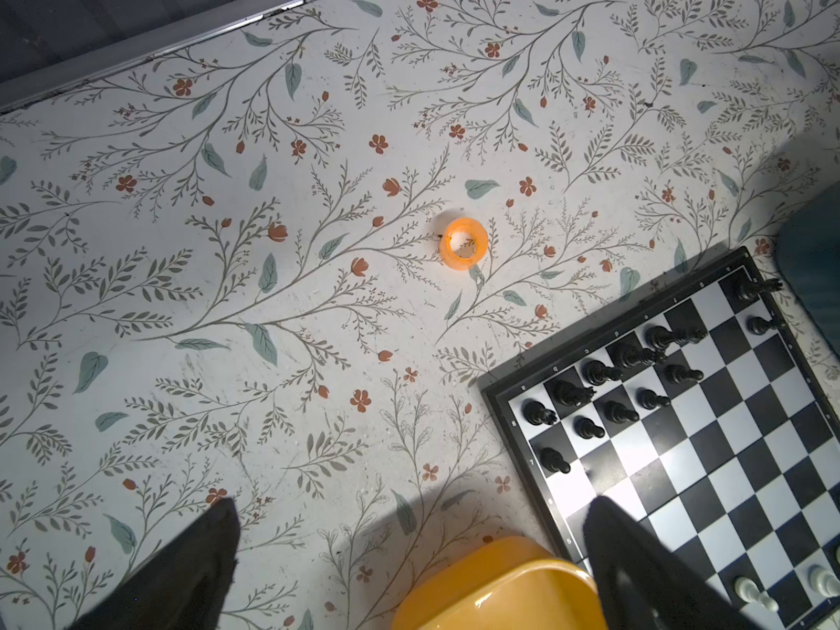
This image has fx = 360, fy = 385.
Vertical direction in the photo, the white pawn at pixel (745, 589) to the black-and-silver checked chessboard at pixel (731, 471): up.
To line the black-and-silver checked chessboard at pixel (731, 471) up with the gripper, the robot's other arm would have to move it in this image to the left.
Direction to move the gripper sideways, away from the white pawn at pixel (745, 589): left.
